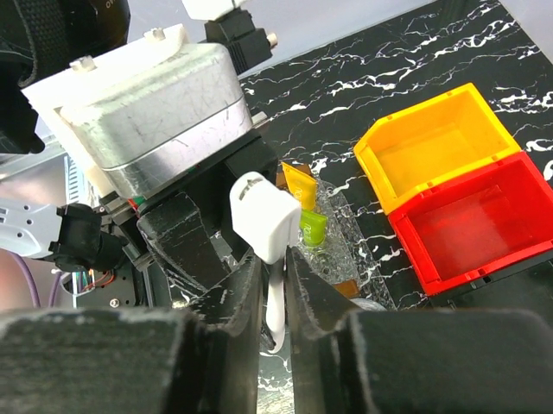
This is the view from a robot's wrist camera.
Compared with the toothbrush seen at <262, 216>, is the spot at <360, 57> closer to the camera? nope
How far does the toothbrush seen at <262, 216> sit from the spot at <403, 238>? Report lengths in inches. 15.8 inches
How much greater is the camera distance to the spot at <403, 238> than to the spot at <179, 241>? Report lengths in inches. 13.0 inches
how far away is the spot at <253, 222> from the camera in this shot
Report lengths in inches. 4.2 inches
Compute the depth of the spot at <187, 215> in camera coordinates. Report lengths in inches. 5.0 inches
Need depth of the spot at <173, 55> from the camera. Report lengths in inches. 3.2 inches
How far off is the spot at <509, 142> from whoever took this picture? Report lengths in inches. 17.0 inches
